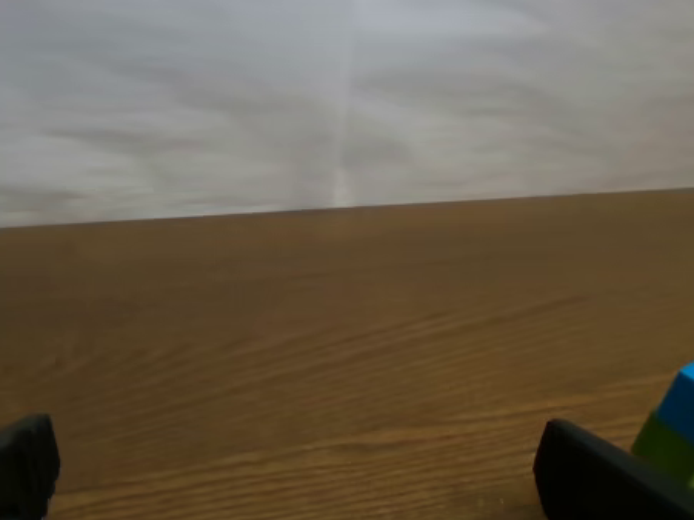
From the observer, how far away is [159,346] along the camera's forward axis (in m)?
0.39

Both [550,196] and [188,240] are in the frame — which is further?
[550,196]

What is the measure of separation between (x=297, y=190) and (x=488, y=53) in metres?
0.30

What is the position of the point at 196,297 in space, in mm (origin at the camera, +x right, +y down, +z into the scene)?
(-144, 36, 462)

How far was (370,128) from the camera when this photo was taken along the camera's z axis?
2.163ft

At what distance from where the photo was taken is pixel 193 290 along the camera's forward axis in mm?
472

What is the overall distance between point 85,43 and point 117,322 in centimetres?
30.0

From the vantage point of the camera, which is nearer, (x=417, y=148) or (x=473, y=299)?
(x=473, y=299)

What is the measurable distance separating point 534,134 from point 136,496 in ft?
2.30

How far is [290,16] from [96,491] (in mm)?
505

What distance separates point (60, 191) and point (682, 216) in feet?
2.87

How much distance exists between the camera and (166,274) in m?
0.49

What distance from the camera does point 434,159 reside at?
71.7cm

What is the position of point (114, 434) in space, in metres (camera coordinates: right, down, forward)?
(-0.151, 0.114, 0.308)

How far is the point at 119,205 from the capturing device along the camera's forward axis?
588 millimetres

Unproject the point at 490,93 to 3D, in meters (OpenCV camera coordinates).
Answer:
(0.190, -0.225, 0.697)

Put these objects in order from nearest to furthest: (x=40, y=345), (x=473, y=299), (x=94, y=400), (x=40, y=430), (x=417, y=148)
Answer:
(x=40, y=430) < (x=94, y=400) < (x=40, y=345) < (x=473, y=299) < (x=417, y=148)

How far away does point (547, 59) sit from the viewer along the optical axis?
70.3 cm

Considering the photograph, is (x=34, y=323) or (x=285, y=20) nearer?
(x=34, y=323)

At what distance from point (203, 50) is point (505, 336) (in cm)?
43.2

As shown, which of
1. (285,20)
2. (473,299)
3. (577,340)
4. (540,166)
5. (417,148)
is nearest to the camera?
(577,340)

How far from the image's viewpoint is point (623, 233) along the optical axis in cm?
72.2

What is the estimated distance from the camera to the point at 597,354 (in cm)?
45.7
